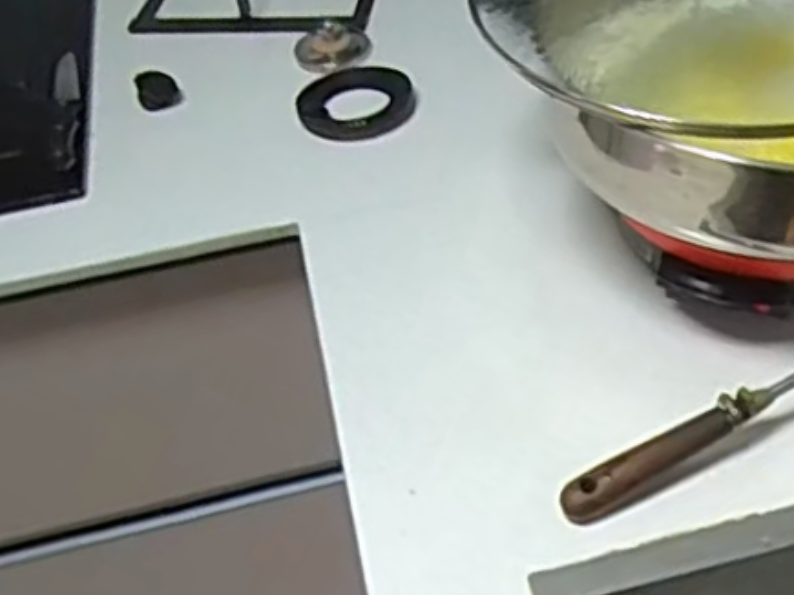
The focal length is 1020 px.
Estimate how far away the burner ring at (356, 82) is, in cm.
100.7
